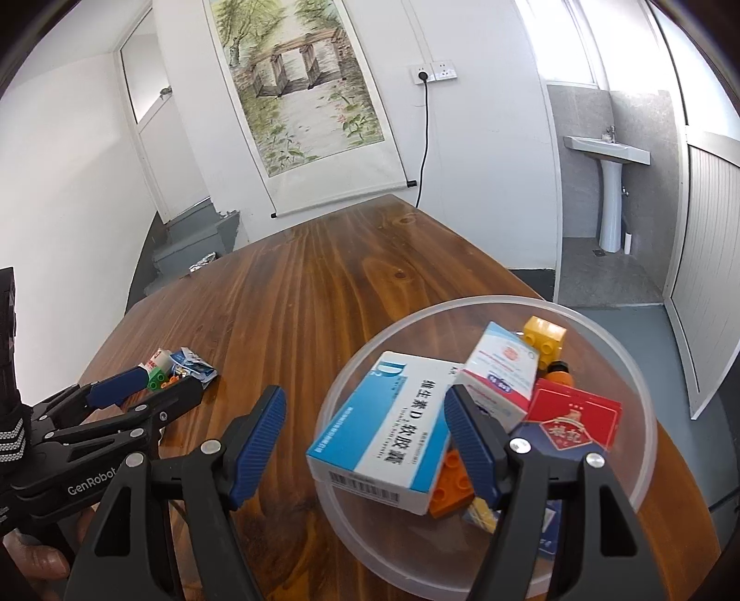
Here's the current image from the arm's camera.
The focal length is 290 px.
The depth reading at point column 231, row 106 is forty-two inches.
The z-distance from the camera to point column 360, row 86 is thirty-five inches.
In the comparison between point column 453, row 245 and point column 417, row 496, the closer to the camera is point column 417, row 496.
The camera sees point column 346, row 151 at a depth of forty-four inches.
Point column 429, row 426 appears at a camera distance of six inches.
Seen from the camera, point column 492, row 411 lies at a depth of six inches.
